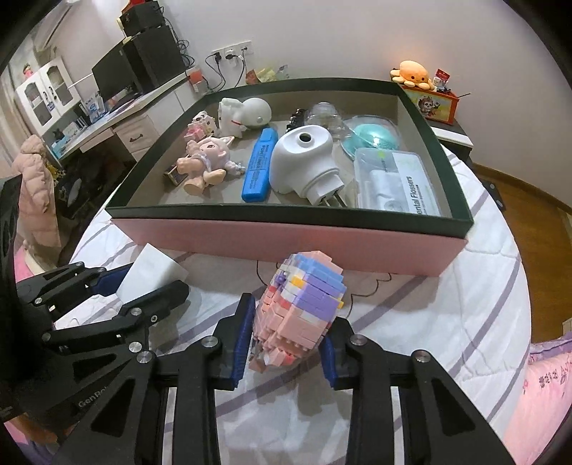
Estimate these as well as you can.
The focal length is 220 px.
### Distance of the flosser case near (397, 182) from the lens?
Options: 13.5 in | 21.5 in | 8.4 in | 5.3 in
5.3 in

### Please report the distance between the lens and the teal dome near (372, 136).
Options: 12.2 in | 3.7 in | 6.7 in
6.7 in

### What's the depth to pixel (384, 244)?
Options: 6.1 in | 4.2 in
4.2 in

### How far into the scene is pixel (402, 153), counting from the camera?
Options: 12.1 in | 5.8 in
5.8 in

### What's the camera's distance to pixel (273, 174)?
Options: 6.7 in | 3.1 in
6.7 in

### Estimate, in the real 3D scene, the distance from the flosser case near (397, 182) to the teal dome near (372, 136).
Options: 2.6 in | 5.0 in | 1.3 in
2.6 in

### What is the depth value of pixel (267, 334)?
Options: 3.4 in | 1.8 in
3.4 in

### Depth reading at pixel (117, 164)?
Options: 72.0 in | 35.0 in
72.0 in

